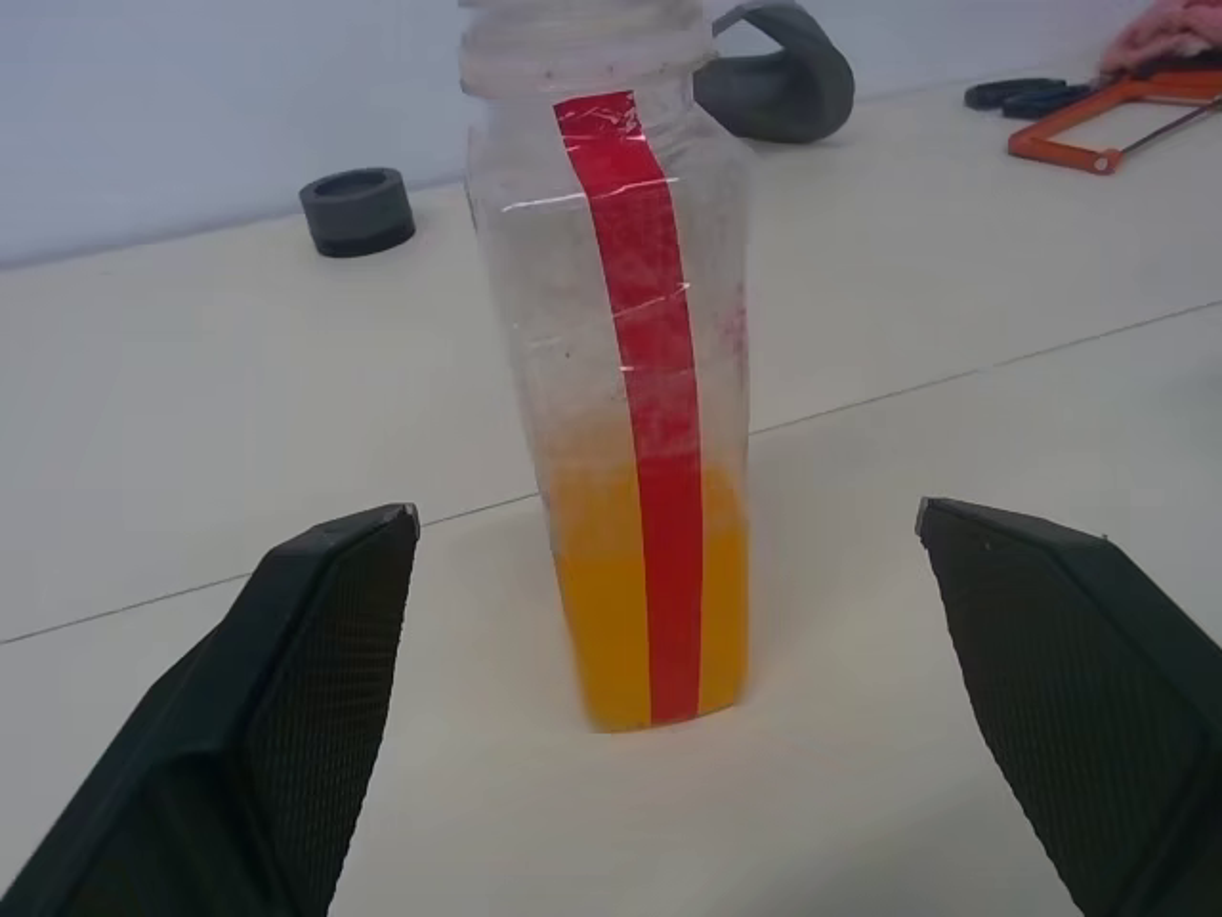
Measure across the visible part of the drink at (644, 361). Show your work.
Actual size ≈ 4.2 cm
Edges: (511, 368), (748, 356)
Apparent size = √((748 − 511)² + (368 − 356)²) = 237 px
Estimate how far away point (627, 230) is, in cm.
11.7
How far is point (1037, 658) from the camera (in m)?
0.08
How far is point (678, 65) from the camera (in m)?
0.12
